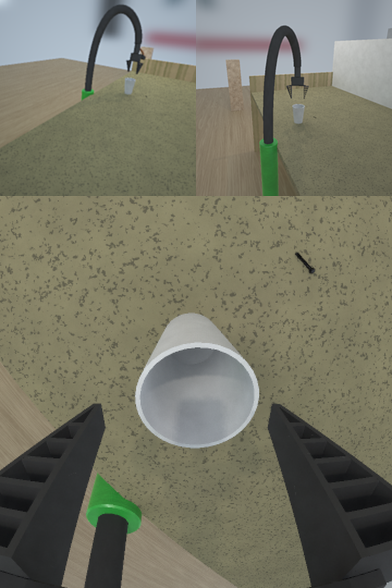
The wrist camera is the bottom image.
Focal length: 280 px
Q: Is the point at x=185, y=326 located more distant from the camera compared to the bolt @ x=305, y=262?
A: no
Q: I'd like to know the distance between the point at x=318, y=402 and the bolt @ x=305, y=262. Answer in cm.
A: Roughly 16.7 cm.
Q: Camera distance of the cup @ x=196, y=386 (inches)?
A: Somewhere near 9.7 in.
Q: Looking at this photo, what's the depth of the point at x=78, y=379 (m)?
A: Depth: 0.283 m.
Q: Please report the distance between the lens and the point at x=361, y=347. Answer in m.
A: It's roughly 0.281 m from the lens.
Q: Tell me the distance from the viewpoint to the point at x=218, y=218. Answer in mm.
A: 209 mm, roughly.
